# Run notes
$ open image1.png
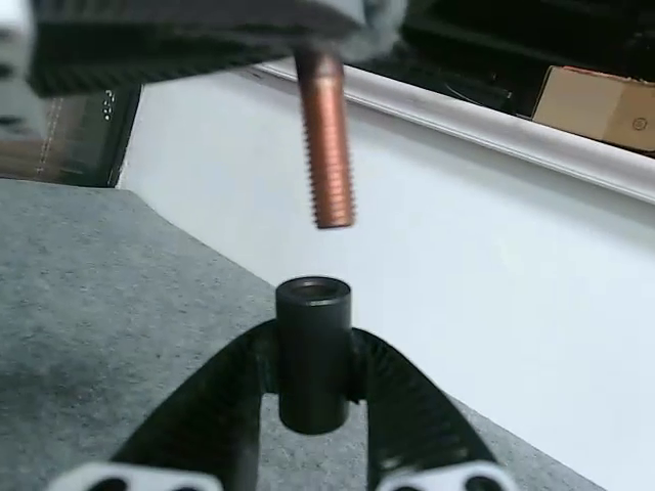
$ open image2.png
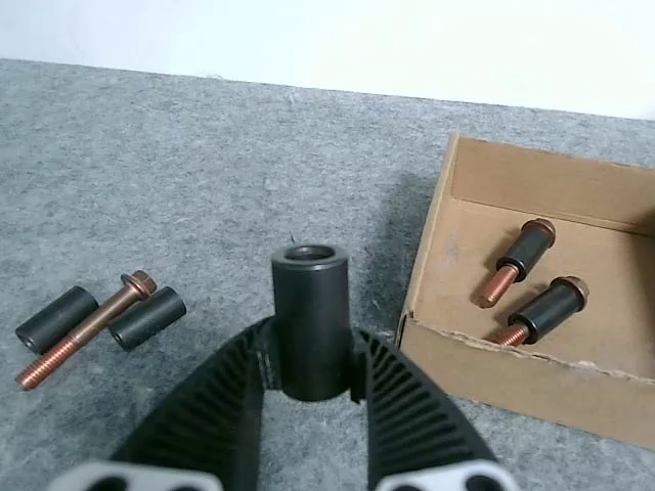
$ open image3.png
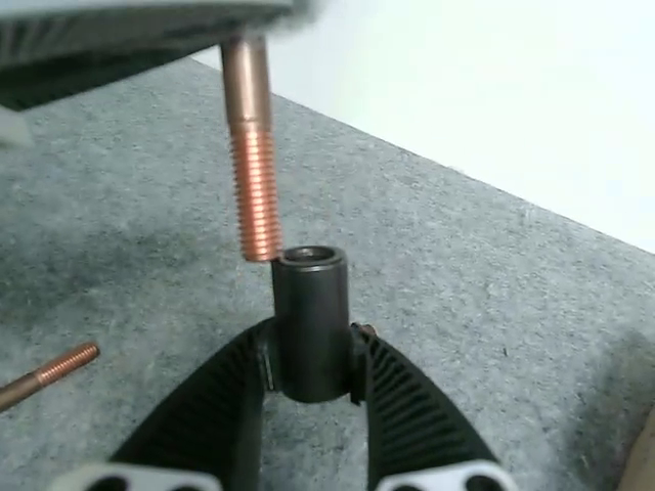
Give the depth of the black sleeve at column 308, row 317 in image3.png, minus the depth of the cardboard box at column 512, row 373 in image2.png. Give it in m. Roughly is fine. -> -0.08 meters
